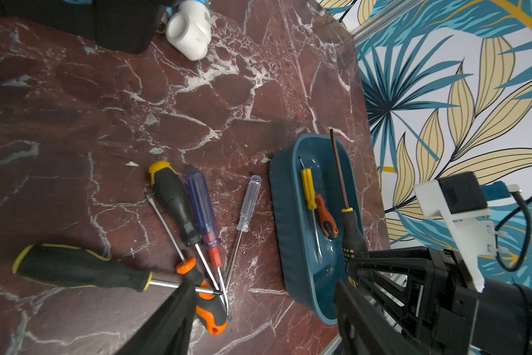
The gripper needs to line up with the white pipe fitting seen at [188, 28]; what side-to-side move does that take, in millimetres?
Left by 81 millimeters.
Along the gripper's pointing direction, how far is the fingertip plane from the white pipe fitting seen at [188, 28], in millimetres?
Approx. 193 millimeters.
Give the distance from the end effector fingertips to the yellow screwdriver seen at [305, 172]. I need it in millimetres.
Approx. 272 millimeters.
In the tool frame, what's the up-or-down component of the offset to the white pipe fitting seen at [188, 28] from the tool axis, in millimetres?
Up by 122 millimeters.
